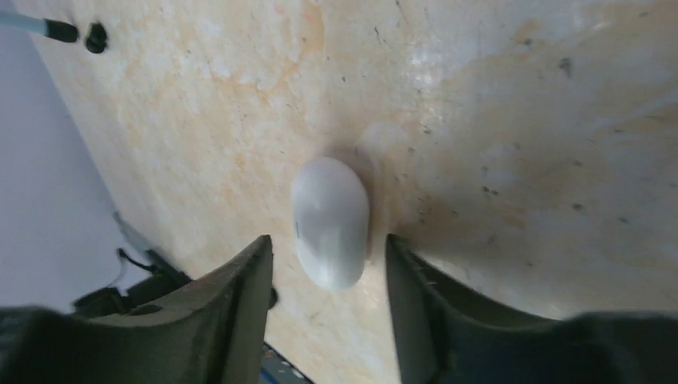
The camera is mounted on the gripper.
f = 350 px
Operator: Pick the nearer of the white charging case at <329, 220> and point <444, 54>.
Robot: point <444, 54>
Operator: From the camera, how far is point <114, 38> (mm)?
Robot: ~289 millimetres
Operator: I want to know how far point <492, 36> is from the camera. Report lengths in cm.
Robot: ~9.0 centimetres
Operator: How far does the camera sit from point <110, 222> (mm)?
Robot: ~743 millimetres
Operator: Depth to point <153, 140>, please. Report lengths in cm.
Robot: ~33.2 centimetres
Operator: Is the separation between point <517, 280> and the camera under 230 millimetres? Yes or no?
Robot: yes
